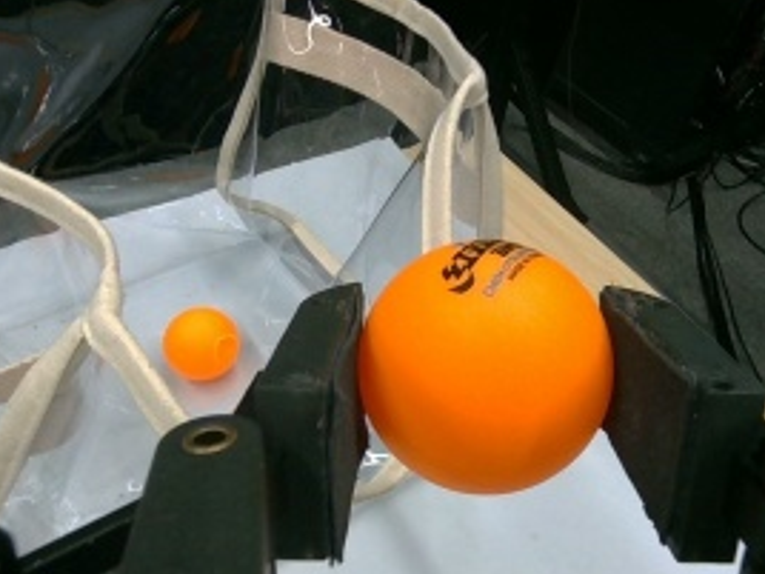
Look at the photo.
Question: distance from camera to the bag, in cm?
Answer: 32.7 cm

Question: How wide does the hand have to open to take the orange ball near (201,344), in cm?
Answer: 3.8 cm

Question: Depth to the orange ball near (201,344), please. Give it in cm.
Answer: 32.8 cm

